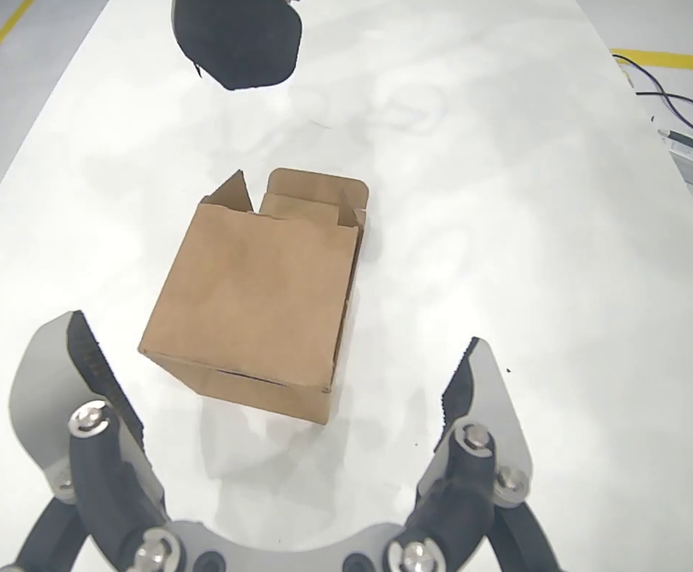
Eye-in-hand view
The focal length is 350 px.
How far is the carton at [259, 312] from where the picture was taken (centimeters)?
14.1 cm, roughly.
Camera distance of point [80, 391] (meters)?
0.070 m, roughly.
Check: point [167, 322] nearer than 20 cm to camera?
Yep.
